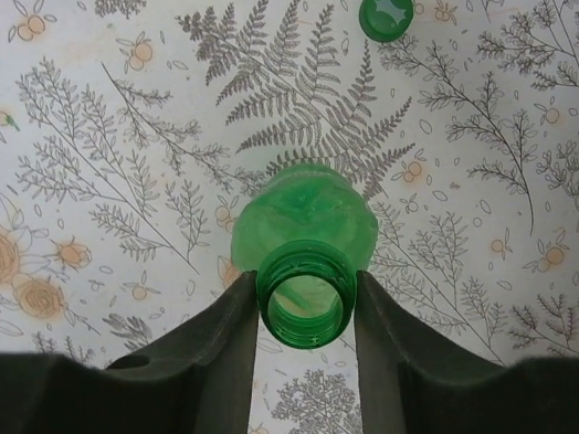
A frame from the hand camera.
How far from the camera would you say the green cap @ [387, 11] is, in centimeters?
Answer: Around 24.3 cm
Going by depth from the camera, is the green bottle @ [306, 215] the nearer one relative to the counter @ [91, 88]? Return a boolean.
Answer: True
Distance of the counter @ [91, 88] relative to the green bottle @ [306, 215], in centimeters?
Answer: Around 17.5 cm
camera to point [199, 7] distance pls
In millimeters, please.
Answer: Around 254 mm
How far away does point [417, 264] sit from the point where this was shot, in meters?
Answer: Around 0.286 m
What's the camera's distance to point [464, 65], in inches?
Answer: Around 10.3 in
